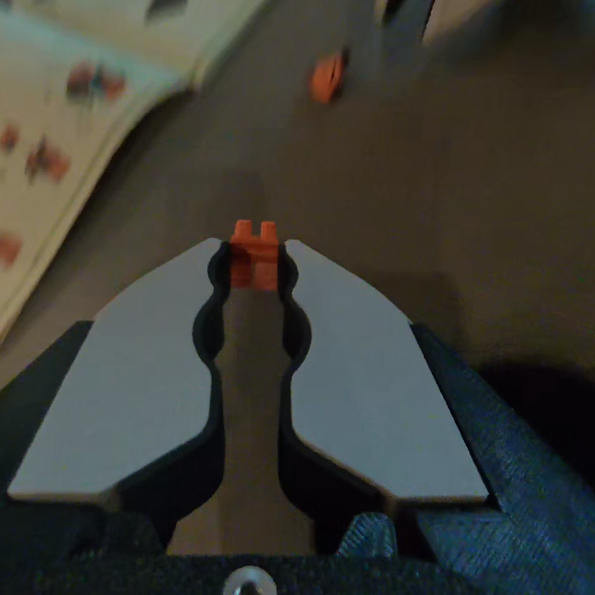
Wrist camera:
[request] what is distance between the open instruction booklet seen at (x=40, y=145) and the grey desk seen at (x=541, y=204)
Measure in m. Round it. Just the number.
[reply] 0.25
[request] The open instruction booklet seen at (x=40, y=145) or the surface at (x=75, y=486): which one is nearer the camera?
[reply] surface at (x=75, y=486)
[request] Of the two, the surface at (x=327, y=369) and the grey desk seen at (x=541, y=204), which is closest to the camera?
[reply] surface at (x=327, y=369)
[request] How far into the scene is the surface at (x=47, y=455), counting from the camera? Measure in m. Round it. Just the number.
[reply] 0.07
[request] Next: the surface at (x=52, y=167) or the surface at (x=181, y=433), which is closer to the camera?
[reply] surface at (x=181, y=433)
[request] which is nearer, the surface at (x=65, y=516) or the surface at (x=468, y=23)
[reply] surface at (x=65, y=516)
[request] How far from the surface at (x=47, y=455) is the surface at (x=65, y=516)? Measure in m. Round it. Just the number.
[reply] 0.01
